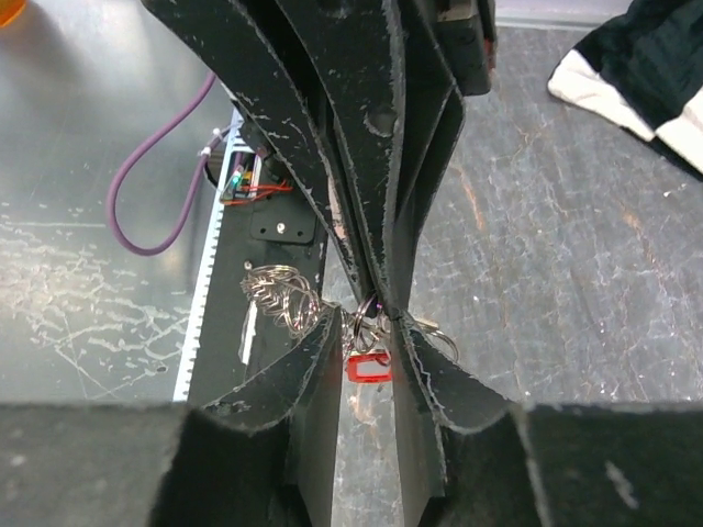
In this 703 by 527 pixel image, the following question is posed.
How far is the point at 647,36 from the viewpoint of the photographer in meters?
0.522

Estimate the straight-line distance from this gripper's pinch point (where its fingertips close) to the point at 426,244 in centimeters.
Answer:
37.1

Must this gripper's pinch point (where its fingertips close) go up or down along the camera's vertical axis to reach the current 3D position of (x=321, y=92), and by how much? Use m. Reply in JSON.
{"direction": "up", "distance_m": 0.060}

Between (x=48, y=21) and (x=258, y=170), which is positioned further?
(x=48, y=21)

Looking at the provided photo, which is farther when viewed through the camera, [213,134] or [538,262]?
[213,134]

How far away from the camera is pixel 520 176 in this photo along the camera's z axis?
533 mm

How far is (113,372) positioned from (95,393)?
2.5 cm

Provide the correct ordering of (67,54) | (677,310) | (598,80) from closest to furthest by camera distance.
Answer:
(677,310)
(598,80)
(67,54)

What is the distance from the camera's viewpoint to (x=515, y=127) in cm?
55.3

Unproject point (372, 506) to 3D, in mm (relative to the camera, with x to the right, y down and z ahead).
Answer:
(20, 221, 428)

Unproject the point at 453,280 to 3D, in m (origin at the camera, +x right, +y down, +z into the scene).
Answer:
(0.107, 0.018, 0.495)

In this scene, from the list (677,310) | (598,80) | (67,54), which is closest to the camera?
(677,310)

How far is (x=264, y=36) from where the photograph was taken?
100 mm

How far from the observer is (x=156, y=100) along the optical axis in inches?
22.95

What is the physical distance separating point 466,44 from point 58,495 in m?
0.131

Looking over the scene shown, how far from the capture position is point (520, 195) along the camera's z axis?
52.4 cm

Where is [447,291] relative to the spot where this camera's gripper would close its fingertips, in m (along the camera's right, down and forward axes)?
(0.096, 0.012, 0.342)

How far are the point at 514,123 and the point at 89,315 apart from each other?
515 mm

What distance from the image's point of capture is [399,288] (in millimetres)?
158

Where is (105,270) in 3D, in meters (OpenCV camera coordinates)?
(-0.259, 0.008, 0.511)

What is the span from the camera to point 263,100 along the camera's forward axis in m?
0.118

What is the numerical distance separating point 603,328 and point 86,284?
53.8 cm

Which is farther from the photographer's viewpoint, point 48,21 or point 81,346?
point 48,21

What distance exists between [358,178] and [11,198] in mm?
567

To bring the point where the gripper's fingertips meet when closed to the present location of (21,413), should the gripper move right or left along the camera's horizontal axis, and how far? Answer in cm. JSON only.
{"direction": "left", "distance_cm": 2.8}

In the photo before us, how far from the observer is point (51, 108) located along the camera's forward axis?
1.917ft

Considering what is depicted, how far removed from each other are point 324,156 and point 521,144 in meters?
0.479
